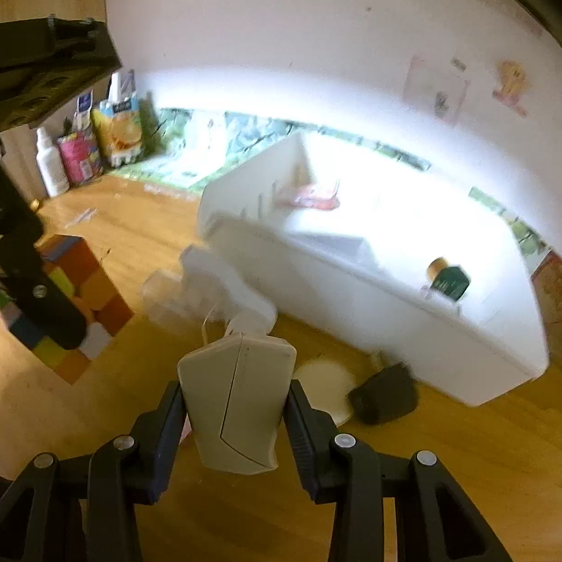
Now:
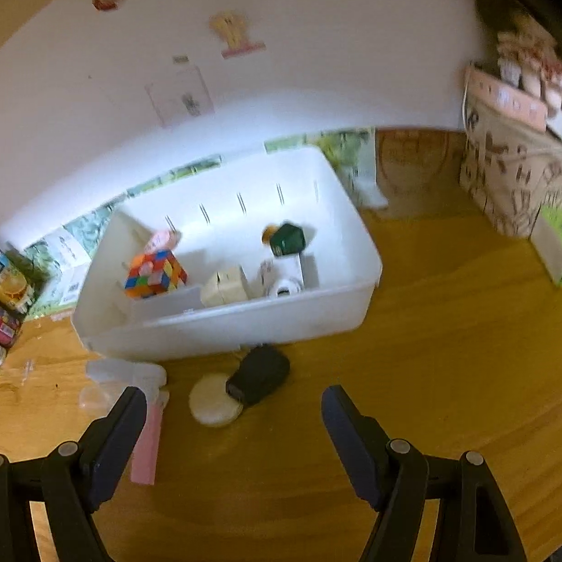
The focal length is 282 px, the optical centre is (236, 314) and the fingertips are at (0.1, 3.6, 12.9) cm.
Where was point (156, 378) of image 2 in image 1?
[265, 321]
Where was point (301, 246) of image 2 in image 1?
[456, 298]
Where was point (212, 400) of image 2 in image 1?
[322, 392]
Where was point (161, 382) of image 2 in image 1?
[267, 328]
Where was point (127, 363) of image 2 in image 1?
[238, 280]
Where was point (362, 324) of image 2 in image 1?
[478, 406]
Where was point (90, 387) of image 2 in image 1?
[166, 277]
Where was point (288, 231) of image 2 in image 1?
[461, 277]
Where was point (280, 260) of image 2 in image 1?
[438, 295]
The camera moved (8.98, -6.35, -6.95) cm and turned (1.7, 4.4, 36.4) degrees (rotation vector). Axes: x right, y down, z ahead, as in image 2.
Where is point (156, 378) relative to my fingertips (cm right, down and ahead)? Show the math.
In image 1: (265, 321)
Lens distortion: small
With the camera's turn undone = (265, 321) rotated by (-1.7, -4.4, -36.4) degrees = (246, 317)
Disparity in x = 246 − 156 = 90 px
Pixels from centre = 246 − 236 = 10 px
Depth = (focal length × move right − pixels from centre × move ahead) ÷ disparity = (282 × 8.98 − 10 × (-6.95)) ÷ 90 = (2532.36 − (-69.5)) ÷ 90 = 2601.86 ÷ 90 = 28.9 cm
Right of the camera ≈ -8.6 cm
Down from the camera ≈ 6.9 cm
Offset = (right, down, depth) − fingertips = (-8.6, 6.9, 28.9) − (0.1, 3.6, 12.9) = (-8.7, 3.3, 16.0) cm
Is that point where the fingertips would close? no
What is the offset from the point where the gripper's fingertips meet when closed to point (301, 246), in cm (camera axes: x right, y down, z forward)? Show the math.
In image 1: (456, 298)
Lens distortion: too large to triangulate
Estimated depth ≈ 32.5 cm
Right of the camera ≈ 7.8 cm
Down from the camera ≈ -8.2 cm
Offset = (right, down, depth) − fingertips = (7.8, -8.2, 32.5) − (0.1, 3.6, 12.9) = (7.7, -11.8, 19.6) cm
Is that point where the fingertips would close? no
